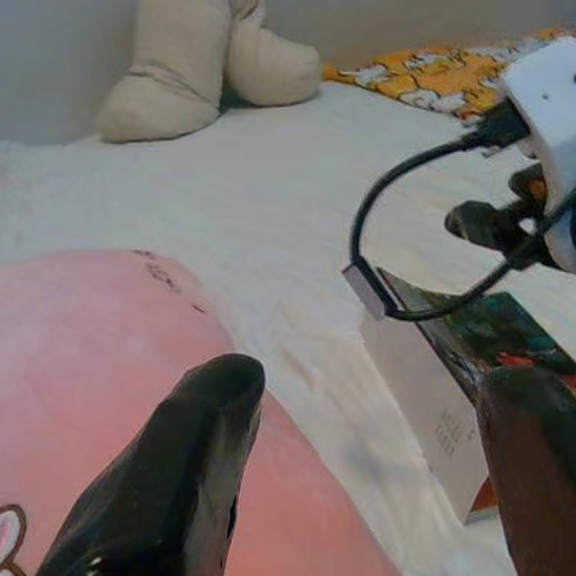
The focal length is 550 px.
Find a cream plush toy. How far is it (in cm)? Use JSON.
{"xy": [192, 43], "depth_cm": 101.6}
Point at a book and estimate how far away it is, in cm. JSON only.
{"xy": [433, 362], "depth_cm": 37.0}
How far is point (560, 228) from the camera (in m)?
0.26
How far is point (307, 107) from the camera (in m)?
1.06
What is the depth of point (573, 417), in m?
0.08
